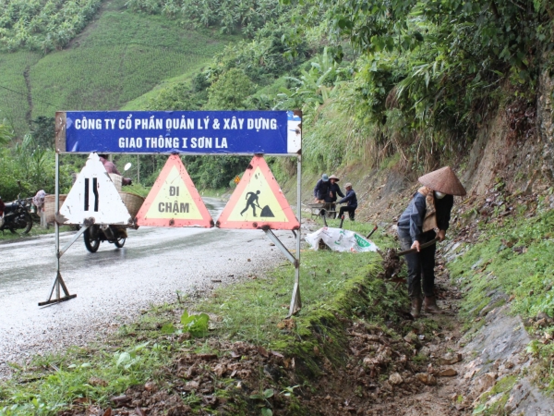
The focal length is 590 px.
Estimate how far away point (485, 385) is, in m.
4.82
